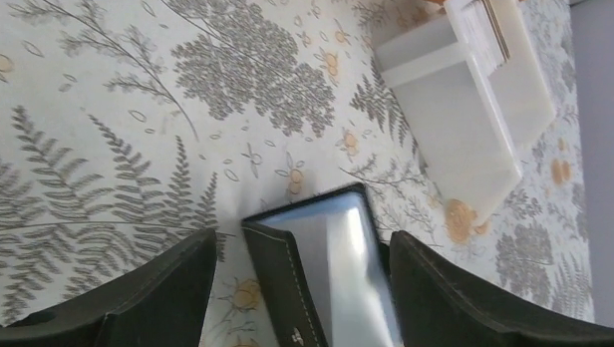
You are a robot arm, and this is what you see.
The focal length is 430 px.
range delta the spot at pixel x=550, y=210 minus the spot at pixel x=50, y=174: 363 millimeters
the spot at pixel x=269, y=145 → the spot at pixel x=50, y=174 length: 121 millimeters
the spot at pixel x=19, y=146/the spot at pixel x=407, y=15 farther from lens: The spot at pixel x=407, y=15
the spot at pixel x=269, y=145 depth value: 266 millimeters
